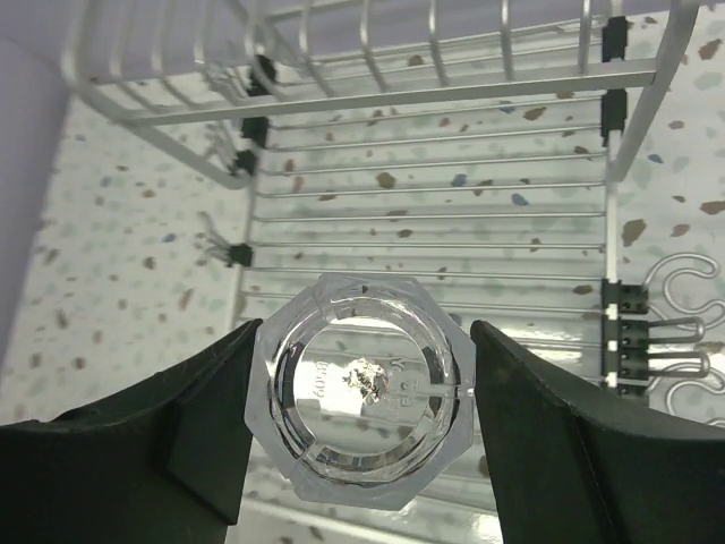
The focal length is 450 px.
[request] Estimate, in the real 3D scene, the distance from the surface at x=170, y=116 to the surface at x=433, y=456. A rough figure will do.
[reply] 0.24 metres.
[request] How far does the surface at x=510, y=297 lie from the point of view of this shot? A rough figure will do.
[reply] 0.37 metres.
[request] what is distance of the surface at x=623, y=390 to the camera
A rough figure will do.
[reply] 0.28 metres.
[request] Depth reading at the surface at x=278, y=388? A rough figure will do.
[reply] 0.13 metres.
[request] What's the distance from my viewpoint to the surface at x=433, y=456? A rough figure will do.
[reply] 0.12 metres.
